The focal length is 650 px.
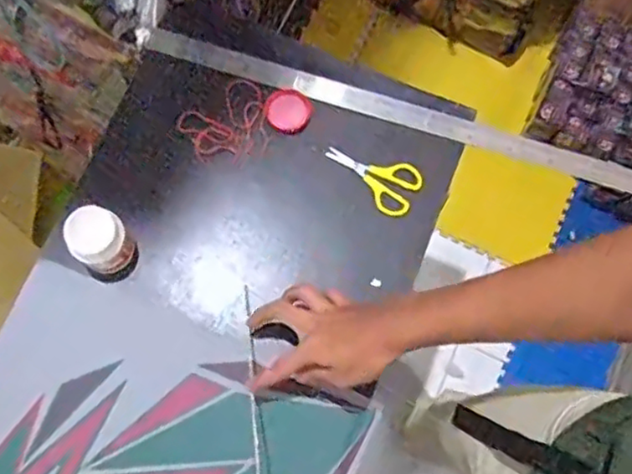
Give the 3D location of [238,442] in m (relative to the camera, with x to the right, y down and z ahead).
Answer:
(-0.082, 0.216, 0.682)

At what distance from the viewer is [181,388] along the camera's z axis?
700 mm

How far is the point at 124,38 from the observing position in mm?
810

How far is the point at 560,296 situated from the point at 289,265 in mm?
325

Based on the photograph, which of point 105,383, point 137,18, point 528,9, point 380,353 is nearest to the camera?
point 380,353

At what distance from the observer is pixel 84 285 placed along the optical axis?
0.72m

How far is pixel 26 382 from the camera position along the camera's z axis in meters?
0.69

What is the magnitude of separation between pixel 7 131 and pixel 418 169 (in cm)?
87.5

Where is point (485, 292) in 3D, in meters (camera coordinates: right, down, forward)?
(0.139, 0.046, 0.532)

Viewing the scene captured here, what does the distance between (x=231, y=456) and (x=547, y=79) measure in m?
1.19

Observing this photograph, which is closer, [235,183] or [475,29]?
[235,183]

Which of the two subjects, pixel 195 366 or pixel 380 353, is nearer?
pixel 380 353

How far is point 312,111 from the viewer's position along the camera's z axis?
0.78 metres

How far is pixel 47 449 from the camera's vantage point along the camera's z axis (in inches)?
26.66

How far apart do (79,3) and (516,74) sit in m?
1.22

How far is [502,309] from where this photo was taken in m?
0.52

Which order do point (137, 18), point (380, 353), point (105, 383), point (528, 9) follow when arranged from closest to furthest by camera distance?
point (380, 353), point (105, 383), point (137, 18), point (528, 9)

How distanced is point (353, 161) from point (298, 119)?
8.3cm

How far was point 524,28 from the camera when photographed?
1521mm

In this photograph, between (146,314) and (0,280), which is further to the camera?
(0,280)

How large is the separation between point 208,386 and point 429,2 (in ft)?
3.92

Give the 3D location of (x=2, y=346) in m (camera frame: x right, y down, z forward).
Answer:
(-0.336, 0.117, 0.693)

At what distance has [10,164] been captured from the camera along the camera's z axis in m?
1.43
